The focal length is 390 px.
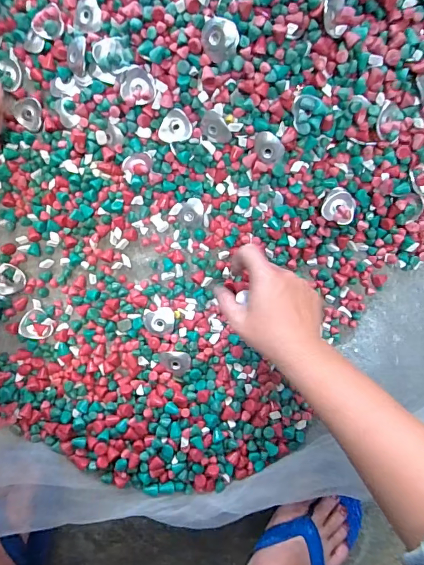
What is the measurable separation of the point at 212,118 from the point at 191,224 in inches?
4.71

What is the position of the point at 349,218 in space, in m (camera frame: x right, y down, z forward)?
(0.154, -0.071, 0.439)

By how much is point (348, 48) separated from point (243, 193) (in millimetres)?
170

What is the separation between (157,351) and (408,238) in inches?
12.53

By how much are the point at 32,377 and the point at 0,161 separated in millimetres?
253

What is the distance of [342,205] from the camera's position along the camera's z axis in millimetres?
439

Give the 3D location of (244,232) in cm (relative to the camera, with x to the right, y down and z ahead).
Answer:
(3.8, -5.8, 46.1)

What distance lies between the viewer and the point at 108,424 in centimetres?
45.1

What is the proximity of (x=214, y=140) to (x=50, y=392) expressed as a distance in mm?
345

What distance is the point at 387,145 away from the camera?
41.9 centimetres

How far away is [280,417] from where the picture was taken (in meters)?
0.457

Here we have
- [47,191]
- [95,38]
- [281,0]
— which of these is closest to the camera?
[281,0]

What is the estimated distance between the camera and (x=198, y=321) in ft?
1.517

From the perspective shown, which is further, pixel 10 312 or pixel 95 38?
pixel 10 312

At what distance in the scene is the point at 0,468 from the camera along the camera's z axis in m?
0.438

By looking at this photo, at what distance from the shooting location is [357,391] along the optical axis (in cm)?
31.3

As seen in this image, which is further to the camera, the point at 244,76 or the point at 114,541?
the point at 114,541

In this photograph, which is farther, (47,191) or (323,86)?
(47,191)

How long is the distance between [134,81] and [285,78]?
0.155 meters

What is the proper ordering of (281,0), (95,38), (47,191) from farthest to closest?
(47,191), (95,38), (281,0)

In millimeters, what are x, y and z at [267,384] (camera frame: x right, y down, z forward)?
(64, 119, 458)

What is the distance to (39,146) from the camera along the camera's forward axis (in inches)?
18.05

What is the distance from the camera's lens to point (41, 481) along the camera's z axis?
1.453 feet
